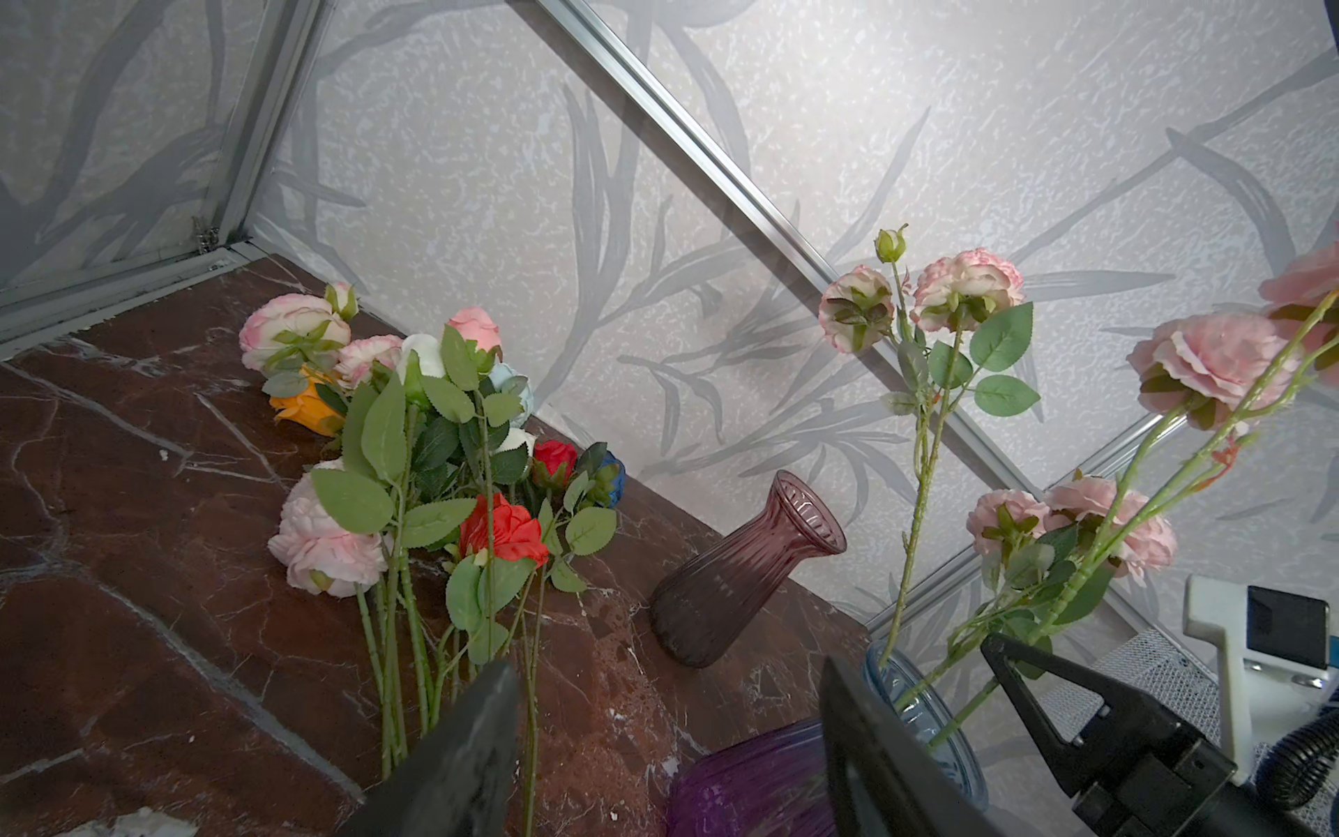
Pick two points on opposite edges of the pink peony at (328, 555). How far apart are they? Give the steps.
Actual size ≈ 6.8 cm
Opposite edges: (281, 513), (366, 588)
Size in the image = √((366 - 281)² + (588 - 513)²) = 113 px
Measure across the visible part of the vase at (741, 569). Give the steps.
Actual size ≈ 22.9 cm
Opposite edges: (658, 641), (822, 501)
Size in the image = √((822 - 658)² + (641 - 501)²) = 216 px
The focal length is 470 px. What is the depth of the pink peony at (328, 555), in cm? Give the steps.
Distance from the camera = focal length × actual size / size in the image = 470 × 6.8 / 113 = 28.3 cm
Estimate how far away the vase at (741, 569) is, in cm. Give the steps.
Distance from the camera = focal length × actual size / size in the image = 470 × 22.9 / 216 = 49.8 cm
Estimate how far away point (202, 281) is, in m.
0.439
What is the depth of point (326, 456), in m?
0.400
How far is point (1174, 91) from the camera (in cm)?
56.1
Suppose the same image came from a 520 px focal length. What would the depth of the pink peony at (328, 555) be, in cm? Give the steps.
Distance from the camera = focal length × actual size / size in the image = 520 × 6.8 / 113 = 31.3 cm
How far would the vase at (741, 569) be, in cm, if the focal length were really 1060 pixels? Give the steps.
Distance from the camera = focal length × actual size / size in the image = 1060 × 22.9 / 216 = 112.4 cm
